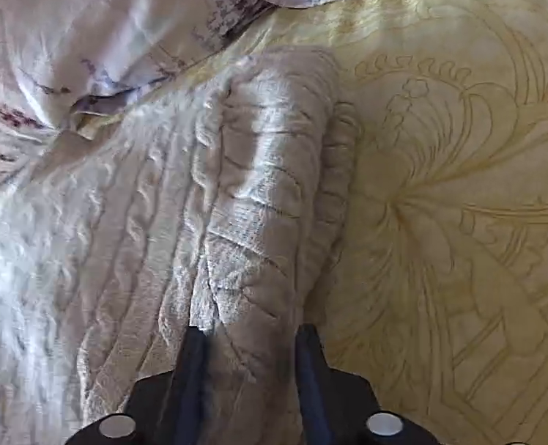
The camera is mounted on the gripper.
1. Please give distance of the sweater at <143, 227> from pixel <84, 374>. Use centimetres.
approximately 5.6 cm
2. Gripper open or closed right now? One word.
Open
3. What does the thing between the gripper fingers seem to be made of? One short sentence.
It looks like soft cable-knit yarn fabric.
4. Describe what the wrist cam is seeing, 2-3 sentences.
A pale cable-knit garment or cloth lies bunched or folded on a yellowish fabric surface with a line pattern on it. A light fabric with a purplish floral print is at the top left. Two dark gripper fingers come in from the bottom edge, on either side of part of the knit.
